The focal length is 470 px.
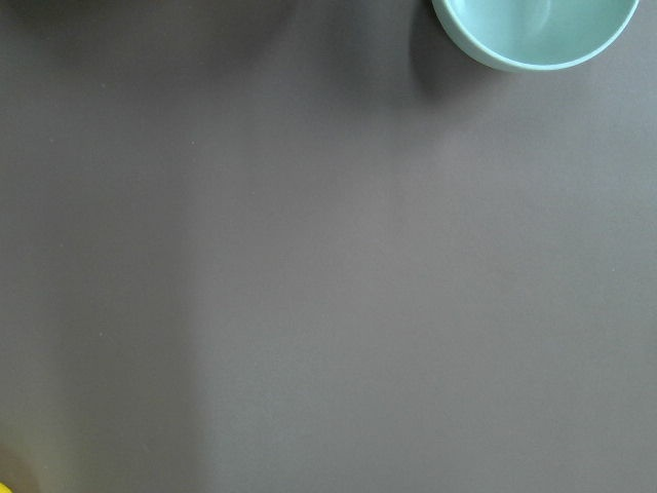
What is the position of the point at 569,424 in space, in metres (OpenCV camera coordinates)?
(0.185, 0.139, 0.365)

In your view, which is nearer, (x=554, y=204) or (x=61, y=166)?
(x=61, y=166)

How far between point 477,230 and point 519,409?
0.463 feet

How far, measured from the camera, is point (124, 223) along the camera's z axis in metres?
0.317

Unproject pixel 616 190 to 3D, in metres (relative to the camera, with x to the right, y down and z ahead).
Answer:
(0.213, -0.041, 0.352)

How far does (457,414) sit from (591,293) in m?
0.136

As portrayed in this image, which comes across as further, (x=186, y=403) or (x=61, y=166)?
(x=186, y=403)

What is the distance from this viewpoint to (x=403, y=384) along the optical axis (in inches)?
13.71

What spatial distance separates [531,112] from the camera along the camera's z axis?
34.0cm

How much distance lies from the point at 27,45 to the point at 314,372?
0.941ft

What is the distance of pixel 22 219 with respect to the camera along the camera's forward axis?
31.0cm

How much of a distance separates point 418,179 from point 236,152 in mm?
127

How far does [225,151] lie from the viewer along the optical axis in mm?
320

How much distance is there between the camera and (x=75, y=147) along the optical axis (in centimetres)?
30.9

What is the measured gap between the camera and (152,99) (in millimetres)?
312

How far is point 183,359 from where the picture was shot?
12.96 inches

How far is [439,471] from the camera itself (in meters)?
0.357

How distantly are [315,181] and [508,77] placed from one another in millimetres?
156

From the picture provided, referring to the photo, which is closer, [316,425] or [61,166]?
[61,166]

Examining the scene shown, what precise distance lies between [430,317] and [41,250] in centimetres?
27.0

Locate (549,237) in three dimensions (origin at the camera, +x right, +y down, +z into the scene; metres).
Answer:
(0.162, -0.005, 0.350)
